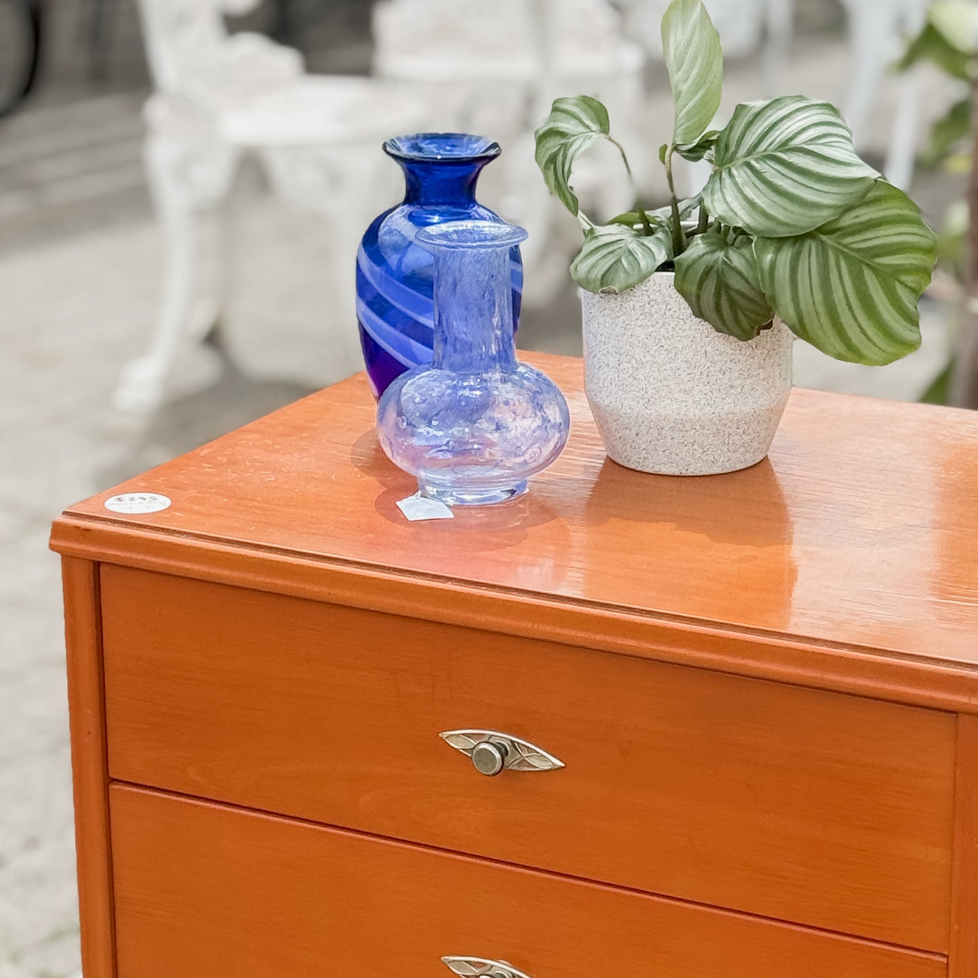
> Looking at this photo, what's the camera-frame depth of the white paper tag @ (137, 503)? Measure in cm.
157.5 cm from the camera.
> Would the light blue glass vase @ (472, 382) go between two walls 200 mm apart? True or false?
true
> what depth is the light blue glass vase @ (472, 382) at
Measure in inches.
I'd estimate 60.7 in.
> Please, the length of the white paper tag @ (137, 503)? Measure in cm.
4.4 cm.
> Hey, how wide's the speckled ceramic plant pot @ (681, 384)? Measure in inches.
I'd estimate 5.6 in.
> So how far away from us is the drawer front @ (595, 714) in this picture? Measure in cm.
The depth is 144.1 cm.
